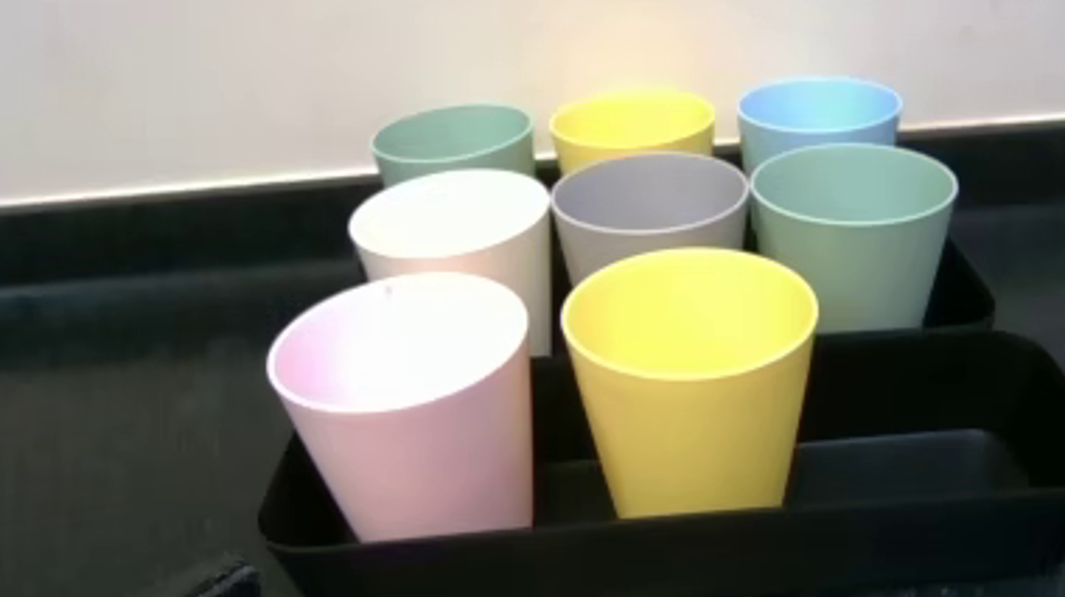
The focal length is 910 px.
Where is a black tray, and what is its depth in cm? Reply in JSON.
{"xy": [954, 458], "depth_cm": 34.0}
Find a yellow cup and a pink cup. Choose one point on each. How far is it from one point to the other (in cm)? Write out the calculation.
Yellow cup: at (690, 320), depth: about 31.4 cm
Pink cup: at (399, 360), depth: about 30.2 cm
Difference in the image plane: about 9.8 cm
Depth difference = 31.4 - 30.2 = 1.2 cm
Distance = sqrt(difference in the image plane^2 + depth difference^2) = sqrt(9.8^2 + 1.2^2) = 9.9 cm
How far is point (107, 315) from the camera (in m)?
0.47
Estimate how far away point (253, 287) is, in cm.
48.7
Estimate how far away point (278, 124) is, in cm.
47.1
